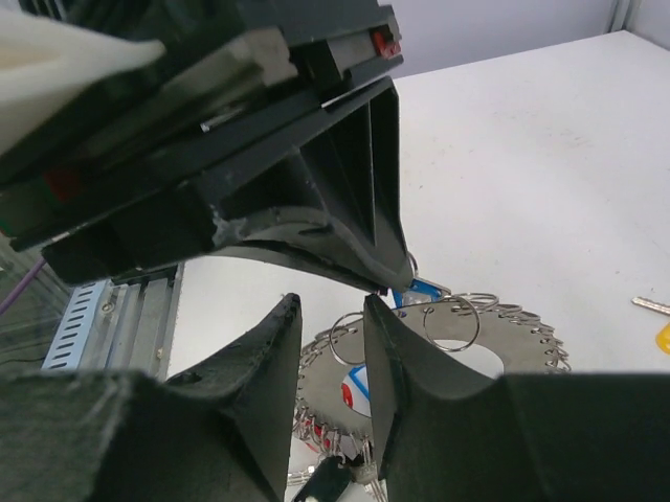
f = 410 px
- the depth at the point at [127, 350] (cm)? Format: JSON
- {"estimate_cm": 37.6}
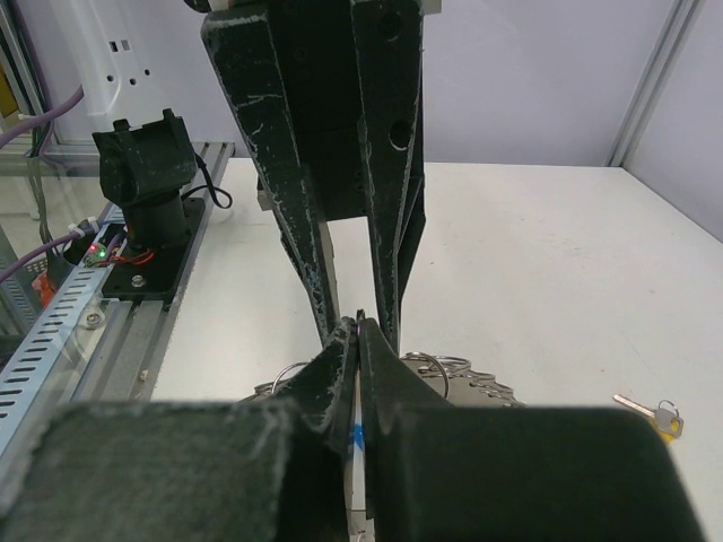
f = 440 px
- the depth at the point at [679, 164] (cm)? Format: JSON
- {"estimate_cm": 69.4}
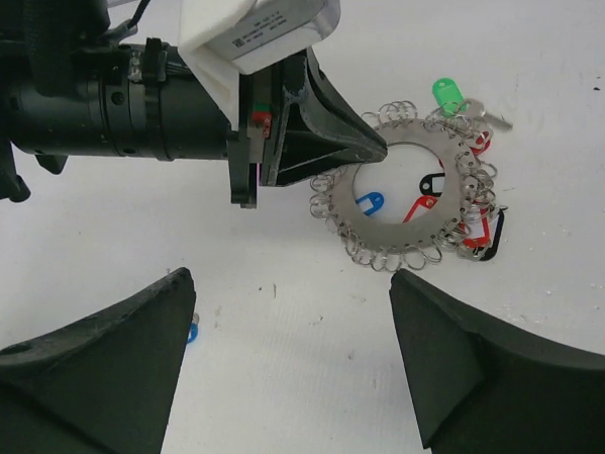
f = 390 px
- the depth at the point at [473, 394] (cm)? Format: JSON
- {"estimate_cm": 8.2}
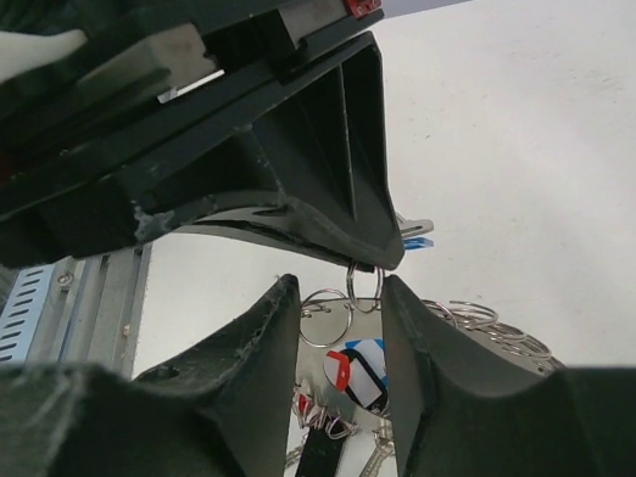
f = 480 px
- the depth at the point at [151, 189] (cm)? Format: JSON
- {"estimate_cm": 7.9}
